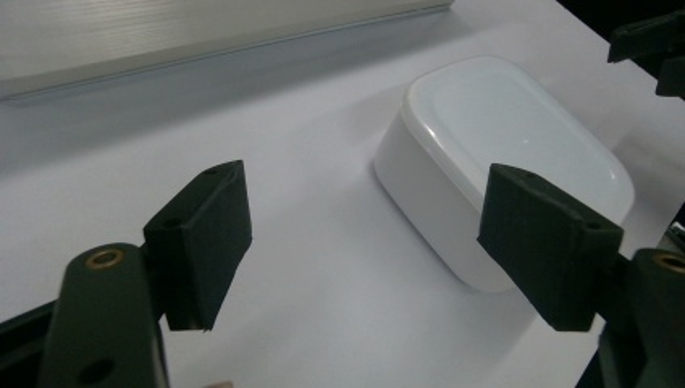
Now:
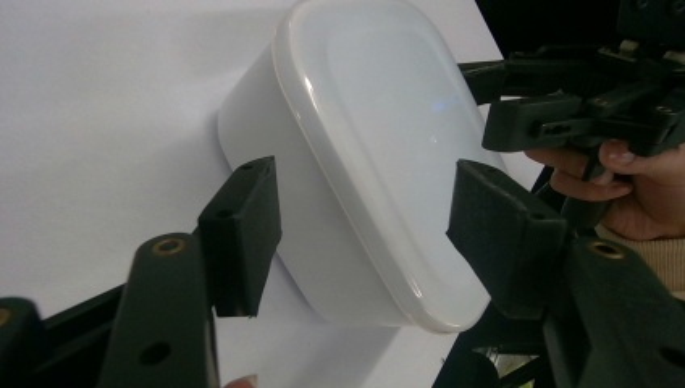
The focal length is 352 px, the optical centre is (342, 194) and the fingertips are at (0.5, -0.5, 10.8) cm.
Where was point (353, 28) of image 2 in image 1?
[451, 84]
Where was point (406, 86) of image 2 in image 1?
[498, 110]
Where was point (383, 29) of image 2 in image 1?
[474, 78]
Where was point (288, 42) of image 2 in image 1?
[409, 105]
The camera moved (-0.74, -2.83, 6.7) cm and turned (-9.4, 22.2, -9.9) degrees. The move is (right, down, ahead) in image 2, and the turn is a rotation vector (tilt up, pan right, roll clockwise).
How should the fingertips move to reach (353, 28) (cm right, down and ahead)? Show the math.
Match in image 1: (451, 84)
Lens distortion: small, but there's too little parallax to triangulate reliably
Depth by eye ≈ 12.1 cm
Right of the camera = (x − centre x) × depth ÷ focal length = (353 − 342) × 12.1 ÷ 352 = 0.4 cm
Down from the camera = (y − centre y) × depth ÷ focal length = (28 − 194) × 12.1 ÷ 352 = -5.7 cm
Offset = (right, down, depth) − fingertips = (0.4, -5.7, 12.1) − (0.5, -0.5, 10.8) = (-0.1, -5.2, 1.3) cm
Would the fingertips close on that exact spot? no
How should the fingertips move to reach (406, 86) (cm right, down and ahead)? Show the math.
Match in image 1: (498, 110)
Lens distortion: small
Corrected for the turn = (498, 110) rotated by (9.4, -22.2, 9.9) degrees = (372, 73)
Disparity in x = 372 − 406 = -34 px
Pixels from centre = 372 − 342 = 30 px
Depth = (focal length × move right − pixels from centre × move ahead) ÷ disparity = (352 × (-0.74) − 30 × 6.7) ÷ (-34) = (-260.48 − 201) ÷ (-34) = -461.48 ÷ (-34) = 13.6 cm
Right of the camera = (x − centre x) × depth ÷ focal length = (406 − 342) × 13.6 ÷ 352 = 2.5 cm
Down from the camera = (y − centre y) × depth ÷ focal length = (86 − 194) × 13.6 ÷ 352 = -4.2 cm
Offset = (right, down, depth) − fingertips = (2.5, -4.2, 13.6) − (0.5, -0.5, 10.8) = (2.0, -3.7, 2.8) cm
Would the fingertips close on that exact spot? no
